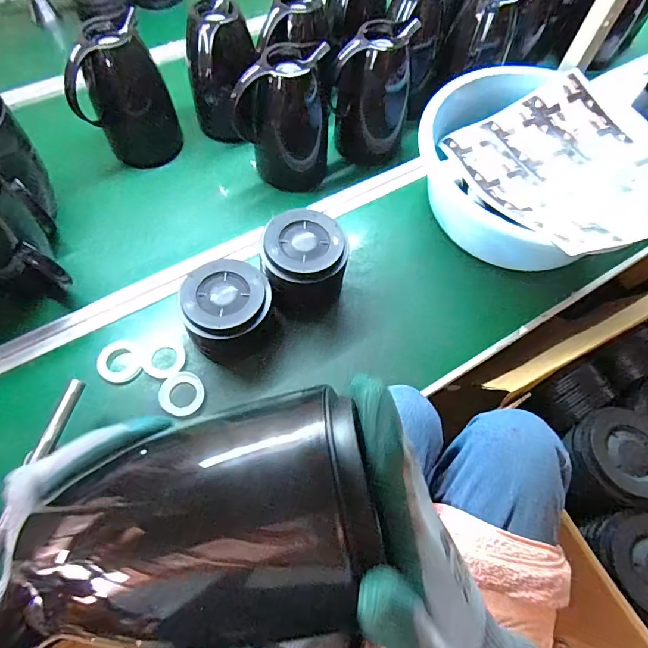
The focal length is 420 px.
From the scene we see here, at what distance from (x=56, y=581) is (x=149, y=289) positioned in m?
0.496

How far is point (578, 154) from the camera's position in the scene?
0.677 meters

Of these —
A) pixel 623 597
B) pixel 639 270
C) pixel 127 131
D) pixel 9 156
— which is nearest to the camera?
pixel 623 597

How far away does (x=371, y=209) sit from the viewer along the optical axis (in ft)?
2.475

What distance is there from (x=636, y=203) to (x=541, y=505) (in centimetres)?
46.8

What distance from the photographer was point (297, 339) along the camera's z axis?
0.637 meters

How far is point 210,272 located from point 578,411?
0.538 meters

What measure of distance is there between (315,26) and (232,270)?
1.530ft

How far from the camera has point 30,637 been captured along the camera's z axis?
0.217 m

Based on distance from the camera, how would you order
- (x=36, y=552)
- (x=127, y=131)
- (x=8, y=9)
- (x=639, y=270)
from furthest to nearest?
(x=639, y=270), (x=8, y=9), (x=127, y=131), (x=36, y=552)

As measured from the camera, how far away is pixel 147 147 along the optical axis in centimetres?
75.8

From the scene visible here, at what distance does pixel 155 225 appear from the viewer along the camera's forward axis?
2.379 feet

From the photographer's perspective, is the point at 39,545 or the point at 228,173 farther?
the point at 228,173

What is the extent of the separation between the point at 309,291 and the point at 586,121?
1.769ft

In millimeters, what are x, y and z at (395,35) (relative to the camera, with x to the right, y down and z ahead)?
(111, -451, 661)

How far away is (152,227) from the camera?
722 mm

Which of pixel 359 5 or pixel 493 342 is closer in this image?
pixel 493 342

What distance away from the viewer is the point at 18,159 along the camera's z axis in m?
0.593

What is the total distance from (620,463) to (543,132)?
527 millimetres

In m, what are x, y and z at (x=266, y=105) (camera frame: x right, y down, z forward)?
(-0.088, -0.337, 0.651)

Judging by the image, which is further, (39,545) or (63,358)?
(63,358)

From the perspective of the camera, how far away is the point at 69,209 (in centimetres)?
69.9

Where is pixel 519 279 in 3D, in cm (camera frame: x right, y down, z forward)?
(31.5, -7.1, 68.0)
